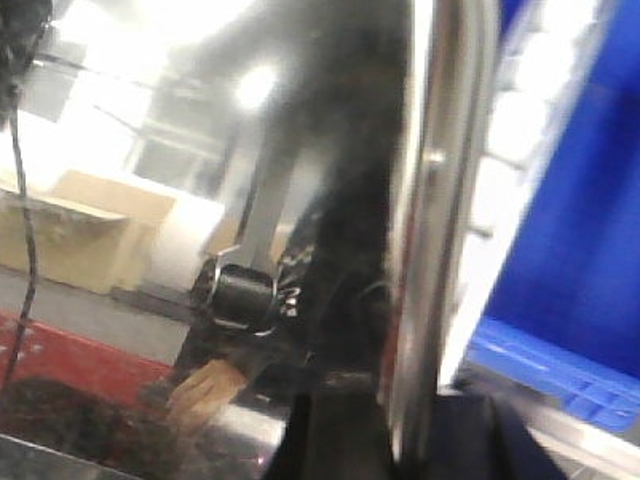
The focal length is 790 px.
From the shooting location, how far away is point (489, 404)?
11.6cm

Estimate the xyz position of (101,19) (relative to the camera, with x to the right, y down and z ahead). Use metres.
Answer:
(-0.048, -0.048, 0.179)

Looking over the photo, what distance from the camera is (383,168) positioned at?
0.454ft

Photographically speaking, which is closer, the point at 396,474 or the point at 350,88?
the point at 396,474

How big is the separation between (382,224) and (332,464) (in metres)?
0.05

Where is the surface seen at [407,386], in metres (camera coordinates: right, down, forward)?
(0.013, 0.022, 0.116)

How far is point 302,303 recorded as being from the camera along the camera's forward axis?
0.17 meters

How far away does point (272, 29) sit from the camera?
16.6 centimetres

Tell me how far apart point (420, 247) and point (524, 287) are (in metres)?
0.78

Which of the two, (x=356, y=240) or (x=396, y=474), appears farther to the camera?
(x=356, y=240)

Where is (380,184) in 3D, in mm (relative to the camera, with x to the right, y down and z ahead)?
(11, -10, 138)

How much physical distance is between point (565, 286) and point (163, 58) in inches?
29.07

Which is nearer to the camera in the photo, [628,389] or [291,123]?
[291,123]

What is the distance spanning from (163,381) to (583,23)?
18.27 inches

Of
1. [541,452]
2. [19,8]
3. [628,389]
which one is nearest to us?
[541,452]

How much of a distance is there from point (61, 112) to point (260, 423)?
9.2cm

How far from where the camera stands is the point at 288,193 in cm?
16.0

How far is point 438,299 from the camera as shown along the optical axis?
120mm

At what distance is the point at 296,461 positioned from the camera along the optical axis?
10.1cm

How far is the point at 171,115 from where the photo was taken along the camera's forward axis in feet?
0.58

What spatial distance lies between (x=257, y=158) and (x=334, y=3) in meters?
0.04

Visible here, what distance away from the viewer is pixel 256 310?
0.18m

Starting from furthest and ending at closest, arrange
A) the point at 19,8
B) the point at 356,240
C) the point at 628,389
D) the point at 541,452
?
the point at 628,389 → the point at 19,8 → the point at 356,240 → the point at 541,452
